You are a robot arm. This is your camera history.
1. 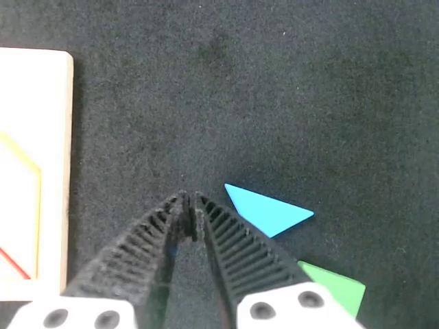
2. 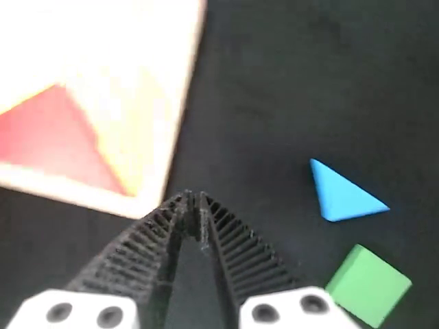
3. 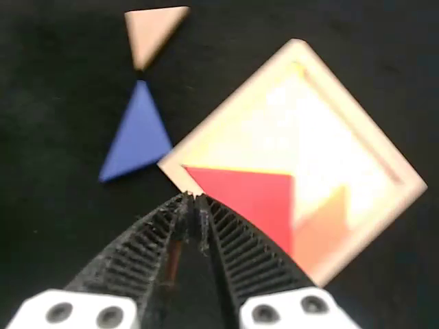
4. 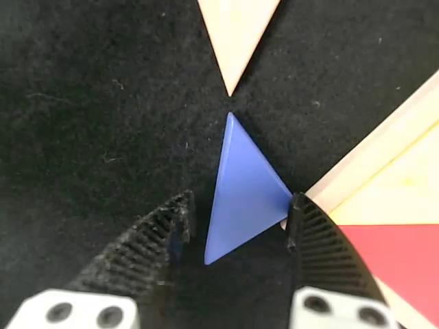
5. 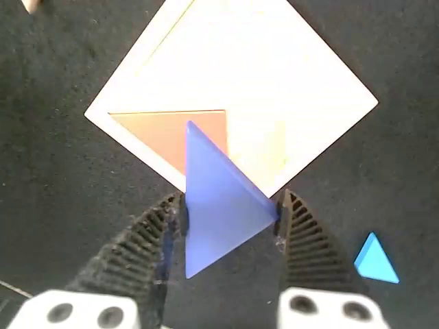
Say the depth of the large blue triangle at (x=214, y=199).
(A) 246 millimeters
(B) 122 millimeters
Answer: B
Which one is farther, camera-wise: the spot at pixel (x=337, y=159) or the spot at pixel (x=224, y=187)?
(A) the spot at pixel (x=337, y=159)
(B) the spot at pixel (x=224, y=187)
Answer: A
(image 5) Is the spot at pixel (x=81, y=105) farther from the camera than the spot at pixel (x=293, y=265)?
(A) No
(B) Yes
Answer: B
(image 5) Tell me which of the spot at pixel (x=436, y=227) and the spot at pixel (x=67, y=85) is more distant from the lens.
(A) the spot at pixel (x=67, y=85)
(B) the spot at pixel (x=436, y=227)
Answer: B
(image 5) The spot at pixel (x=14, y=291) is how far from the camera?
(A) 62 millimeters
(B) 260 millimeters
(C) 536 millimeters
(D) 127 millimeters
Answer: B
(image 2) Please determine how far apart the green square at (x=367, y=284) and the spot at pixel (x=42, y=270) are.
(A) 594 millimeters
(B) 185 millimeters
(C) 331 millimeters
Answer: B
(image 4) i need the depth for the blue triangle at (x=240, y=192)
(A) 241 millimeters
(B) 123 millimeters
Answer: B
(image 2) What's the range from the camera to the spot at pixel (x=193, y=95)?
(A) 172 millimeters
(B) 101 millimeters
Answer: A
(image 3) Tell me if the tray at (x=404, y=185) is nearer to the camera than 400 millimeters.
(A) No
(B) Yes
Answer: B
